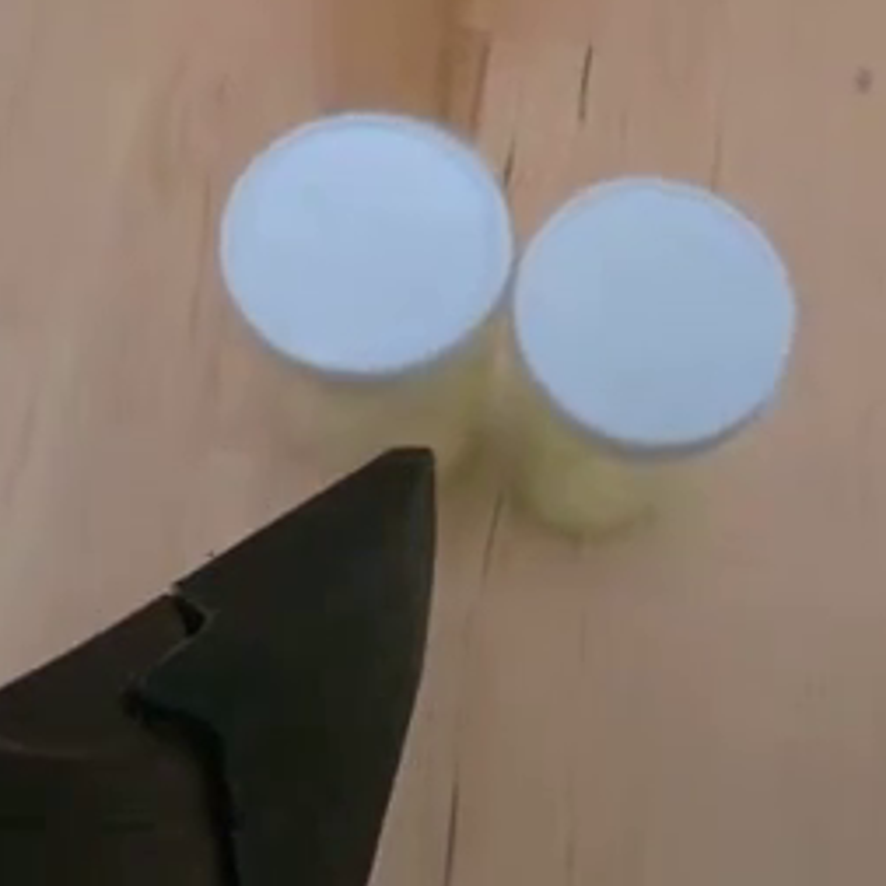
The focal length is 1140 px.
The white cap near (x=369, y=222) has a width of 2.6 cm.
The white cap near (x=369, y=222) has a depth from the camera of 10.5 cm.
